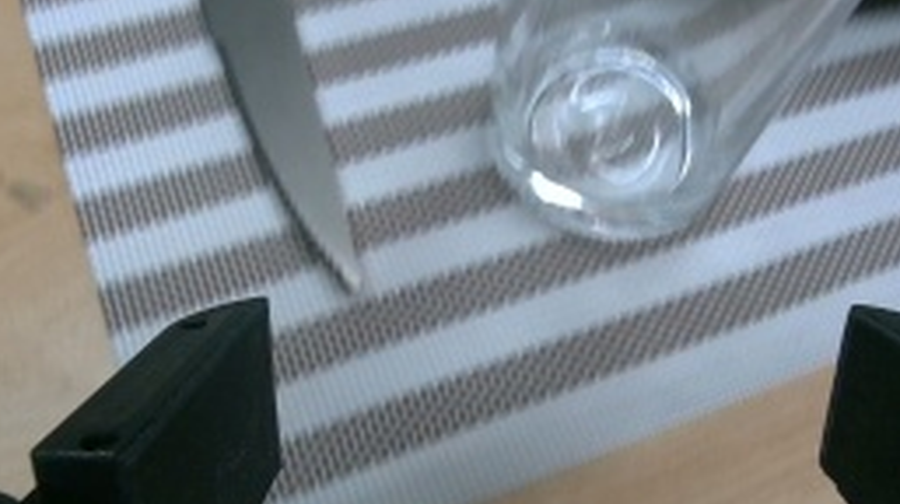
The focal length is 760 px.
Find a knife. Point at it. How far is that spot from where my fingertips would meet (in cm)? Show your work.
Where the fingertips would meet: pixel (548, 376), depth ~ 11.4 cm
Knife: pixel (274, 99), depth ~ 17.7 cm
Ahead = object depth - fingertip depth = 17.7 - 11.4 = 6.3 cm
Right of the fingertips ~ -5.8 cm
Down from the fingertips ~ -6.0 cm
Total distance = sqrt(ahead**2 + right**2 + down**2) = sqrt(6.3**2 + (-5.8)**2 + (-6.0)**2) = 10.5 cm
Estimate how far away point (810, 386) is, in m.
0.165
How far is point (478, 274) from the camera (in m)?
0.168
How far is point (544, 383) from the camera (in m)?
0.161
